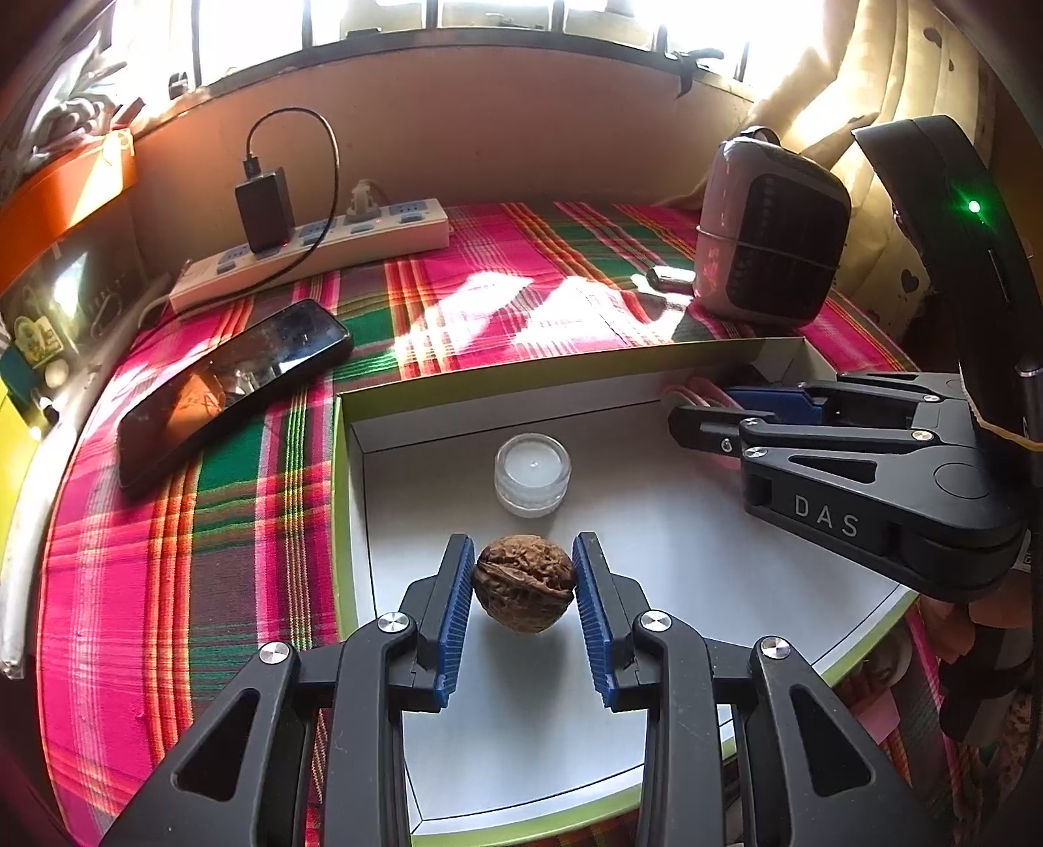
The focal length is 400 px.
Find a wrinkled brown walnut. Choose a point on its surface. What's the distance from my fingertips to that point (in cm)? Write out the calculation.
Where the fingertips would meet: at (520, 547), depth ~ 13.1 cm
Wrinkled brown walnut: at (523, 577), depth ~ 10.3 cm
Forward = object depth - fingertip depth = 10.3 - 13.1 = -2.8 cm
Right of the fingertips ~ 0.1 cm
Down from the fingertips ~ 0.1 cm
Straight-line distance = sqrt(forward**2 + right**2 + down**2) = sqrt((-2.8)**2 + 0.1**2 + 0.1**2) = 2.8 cm
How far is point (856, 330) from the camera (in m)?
0.29
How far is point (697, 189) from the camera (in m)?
0.42
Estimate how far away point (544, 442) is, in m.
0.15
